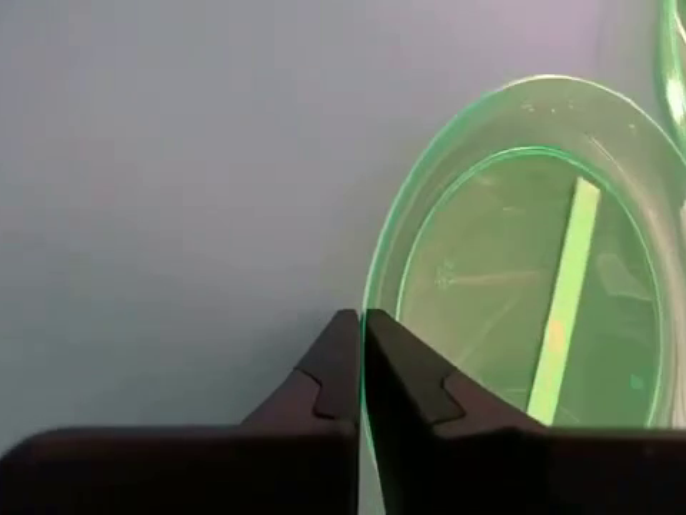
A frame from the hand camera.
the spot at pixel column 209, row 93 depth from viewpoint - 0.10 metres
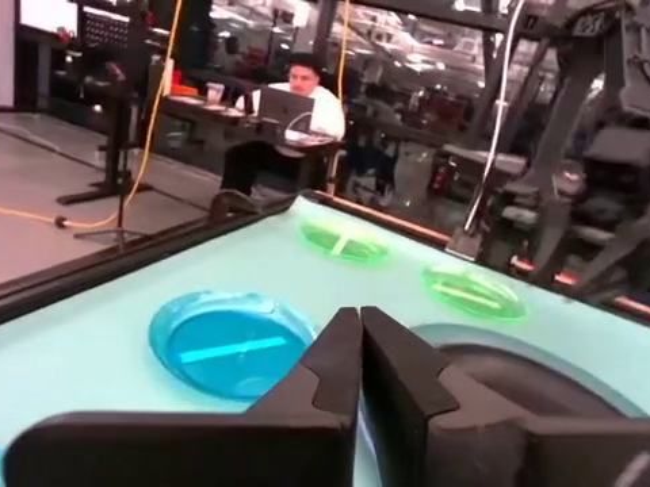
the spot at pixel column 427, row 133 depth from viewpoint - 3.29 metres
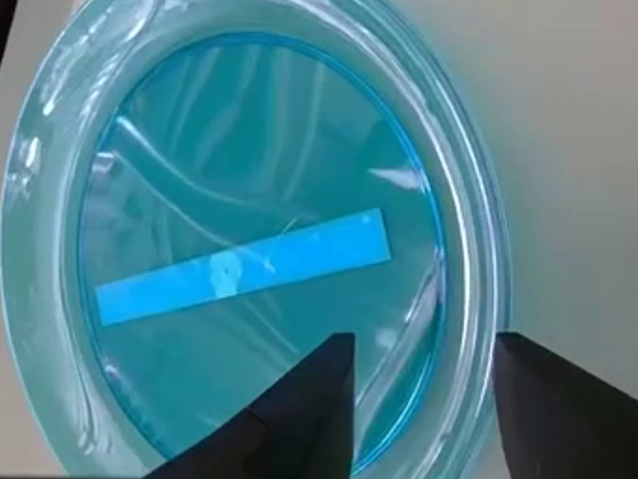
the spot at pixel column 15, row 96 depth from viewpoint - 0.23 metres
